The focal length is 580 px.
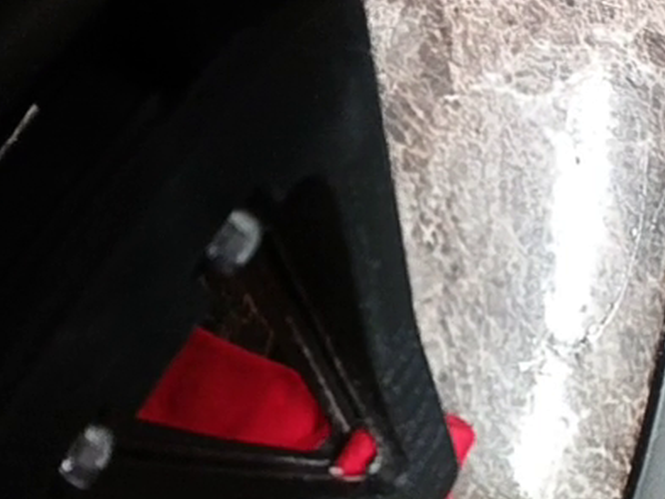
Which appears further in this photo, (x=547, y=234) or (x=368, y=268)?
(x=547, y=234)

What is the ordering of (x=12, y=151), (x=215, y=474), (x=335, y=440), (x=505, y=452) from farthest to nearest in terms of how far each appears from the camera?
(x=505, y=452) → (x=335, y=440) → (x=215, y=474) → (x=12, y=151)

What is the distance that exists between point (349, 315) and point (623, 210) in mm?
74

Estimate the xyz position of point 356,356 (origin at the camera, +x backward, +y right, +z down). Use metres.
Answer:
(-0.068, 0.003, 0.013)

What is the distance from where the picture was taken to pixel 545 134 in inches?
4.39

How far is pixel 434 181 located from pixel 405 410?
2.08 inches

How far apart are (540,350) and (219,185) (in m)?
0.08

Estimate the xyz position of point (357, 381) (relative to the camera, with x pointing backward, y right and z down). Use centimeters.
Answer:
(-7.1, 0.3, 1.6)

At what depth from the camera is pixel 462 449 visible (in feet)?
0.33

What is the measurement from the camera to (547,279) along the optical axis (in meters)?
0.11

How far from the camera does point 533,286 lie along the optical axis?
108 mm

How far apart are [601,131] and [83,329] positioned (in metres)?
0.11

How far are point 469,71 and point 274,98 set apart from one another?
3.19 inches

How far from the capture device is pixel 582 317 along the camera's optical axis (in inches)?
4.18

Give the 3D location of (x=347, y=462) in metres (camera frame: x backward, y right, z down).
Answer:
(-0.080, 0.002, 0.031)

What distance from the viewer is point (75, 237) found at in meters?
0.04

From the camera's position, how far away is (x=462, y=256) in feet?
0.36

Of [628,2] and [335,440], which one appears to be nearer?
[335,440]

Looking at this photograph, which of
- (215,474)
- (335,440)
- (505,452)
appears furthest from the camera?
(505,452)

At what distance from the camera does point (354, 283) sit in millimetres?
60

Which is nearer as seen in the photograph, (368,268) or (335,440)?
(368,268)

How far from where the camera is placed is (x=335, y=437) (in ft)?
0.28

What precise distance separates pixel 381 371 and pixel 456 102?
0.219 ft
